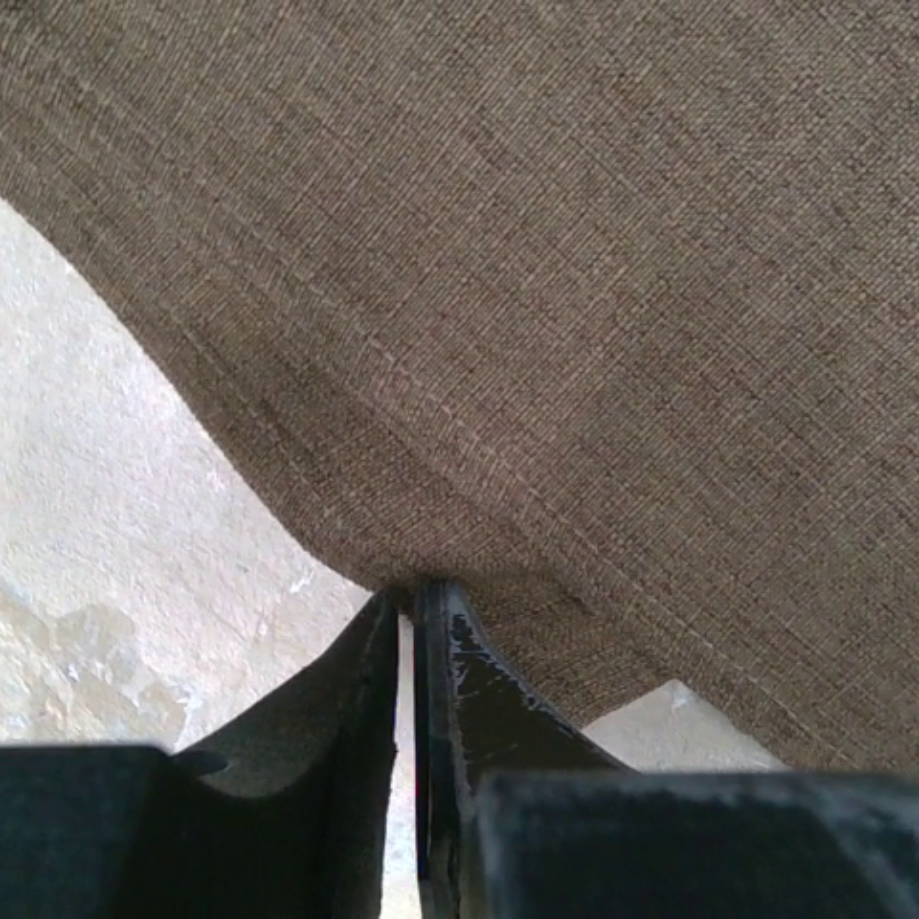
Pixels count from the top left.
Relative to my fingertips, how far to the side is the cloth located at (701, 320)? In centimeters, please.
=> right: 4.5
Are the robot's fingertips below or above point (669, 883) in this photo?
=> above
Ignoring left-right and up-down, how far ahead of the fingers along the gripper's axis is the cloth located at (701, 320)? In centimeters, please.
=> 2.2
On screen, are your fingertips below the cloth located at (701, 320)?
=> yes
